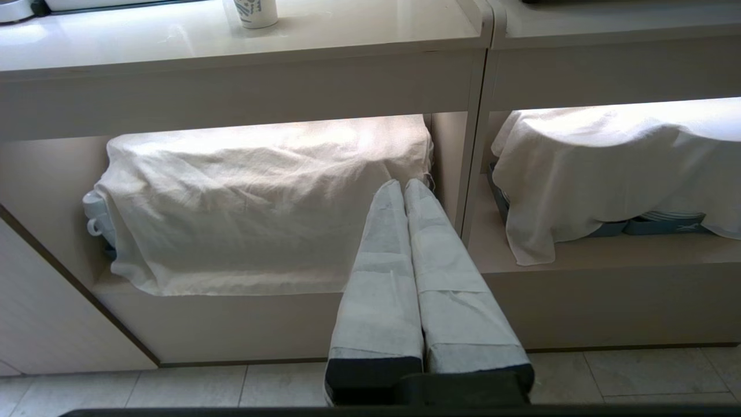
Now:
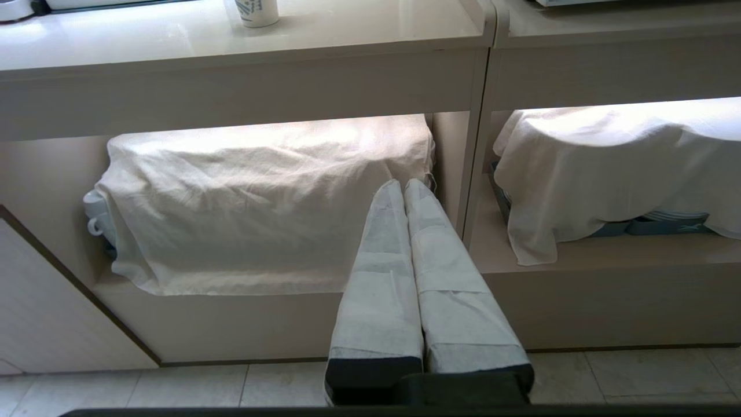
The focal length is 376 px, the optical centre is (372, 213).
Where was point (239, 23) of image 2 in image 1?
[239, 24]
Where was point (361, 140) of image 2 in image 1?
[360, 141]
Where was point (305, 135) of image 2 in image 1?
[304, 135]
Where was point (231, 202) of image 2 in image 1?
[230, 203]
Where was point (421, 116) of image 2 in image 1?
[420, 116]
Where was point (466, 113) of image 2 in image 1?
[464, 114]
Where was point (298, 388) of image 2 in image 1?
[297, 389]
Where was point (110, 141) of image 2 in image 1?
[109, 142]
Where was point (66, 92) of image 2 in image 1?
[66, 93]
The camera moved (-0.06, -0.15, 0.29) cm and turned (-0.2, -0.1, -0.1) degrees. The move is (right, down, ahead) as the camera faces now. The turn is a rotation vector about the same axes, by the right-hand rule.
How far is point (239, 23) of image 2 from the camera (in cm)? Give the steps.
Match in image 1: (239, 24)
Lens distortion: small
With the camera's turn undone = (239, 24) rotated by (0.2, 0.1, 0.1) degrees = (240, 22)
Parallax in x = 240 - 239 = 1 px, too small to triangulate
Depth by eye ≈ 56.1 cm
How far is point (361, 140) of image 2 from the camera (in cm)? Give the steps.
Match in image 1: (360, 141)
Lens distortion: small
With the camera's turn undone = (360, 141) rotated by (0.2, 0.1, 0.1) degrees = (361, 140)
Parallax in x = 361 - 361 = 0 px, too small to triangulate
Depth by eye ≈ 80.5 cm
